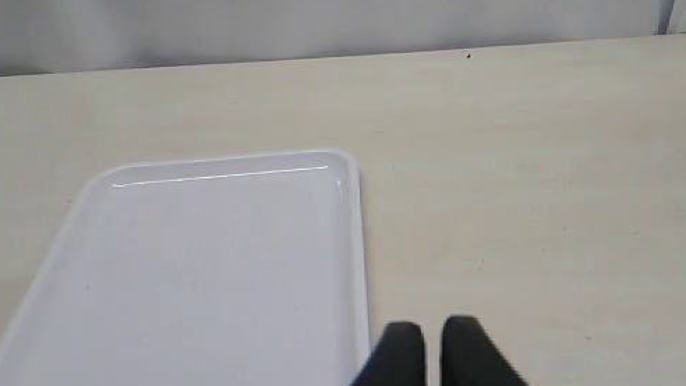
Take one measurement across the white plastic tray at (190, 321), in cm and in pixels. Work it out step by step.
True size ≈ 19.6 cm
Opposite edges: (10, 325), (366, 295)
Size in the image = √((366 − 10)² + (325 − 295)²) = 357 px
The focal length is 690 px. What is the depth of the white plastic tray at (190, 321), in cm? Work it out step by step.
Distance = focal length × true size ÷ size in the image = 690 × 19.6 ÷ 357 = 37.9 cm
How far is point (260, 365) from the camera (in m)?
0.363
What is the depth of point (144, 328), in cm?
38.9
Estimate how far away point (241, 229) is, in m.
0.458
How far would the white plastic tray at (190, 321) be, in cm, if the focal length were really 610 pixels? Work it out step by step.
Distance = focal length × true size ÷ size in the image = 610 × 19.6 ÷ 357 = 33.5 cm
